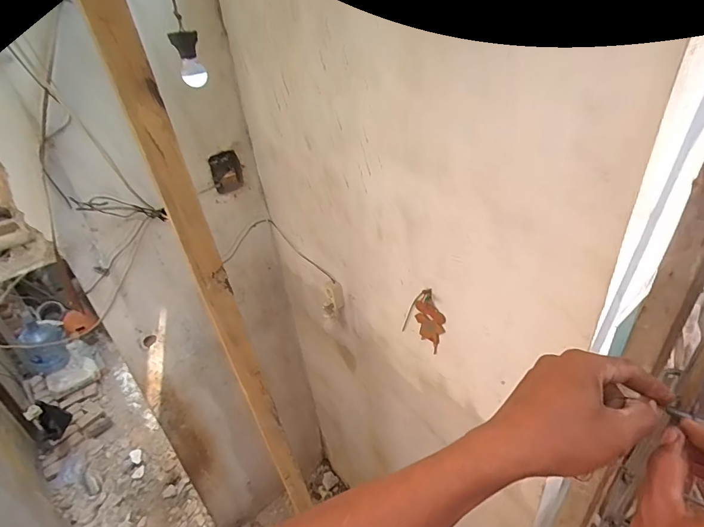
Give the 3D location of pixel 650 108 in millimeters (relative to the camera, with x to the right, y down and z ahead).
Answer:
(407, -211, 554)

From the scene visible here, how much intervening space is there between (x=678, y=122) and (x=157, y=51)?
52.63 inches

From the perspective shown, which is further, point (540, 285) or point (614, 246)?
point (540, 285)

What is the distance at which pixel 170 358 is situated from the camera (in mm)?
1724

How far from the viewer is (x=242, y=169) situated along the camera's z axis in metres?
1.65

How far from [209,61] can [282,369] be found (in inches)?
57.03

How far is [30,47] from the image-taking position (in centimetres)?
107.5

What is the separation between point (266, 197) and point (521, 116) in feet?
3.98

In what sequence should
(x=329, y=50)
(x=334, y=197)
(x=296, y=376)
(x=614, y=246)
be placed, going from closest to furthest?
(x=614, y=246) → (x=329, y=50) → (x=334, y=197) → (x=296, y=376)

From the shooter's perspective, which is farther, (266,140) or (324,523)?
(266,140)

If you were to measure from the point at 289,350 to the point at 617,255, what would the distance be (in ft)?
5.64

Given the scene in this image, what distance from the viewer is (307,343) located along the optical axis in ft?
7.44

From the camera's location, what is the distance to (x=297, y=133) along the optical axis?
51.82 inches

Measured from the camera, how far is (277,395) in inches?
84.96

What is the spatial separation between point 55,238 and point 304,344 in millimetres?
1270

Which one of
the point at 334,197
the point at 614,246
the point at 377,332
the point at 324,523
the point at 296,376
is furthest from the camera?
the point at 296,376

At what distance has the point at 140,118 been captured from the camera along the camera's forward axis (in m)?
0.68

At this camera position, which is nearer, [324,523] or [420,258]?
[324,523]

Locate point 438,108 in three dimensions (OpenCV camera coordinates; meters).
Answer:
(0.174, -0.312, 0.820)

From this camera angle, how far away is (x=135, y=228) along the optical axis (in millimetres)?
1430

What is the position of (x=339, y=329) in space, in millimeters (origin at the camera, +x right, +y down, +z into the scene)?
(-49, 264, 1630)

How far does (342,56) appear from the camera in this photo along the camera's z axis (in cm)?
101.2

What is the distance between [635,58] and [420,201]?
501 mm
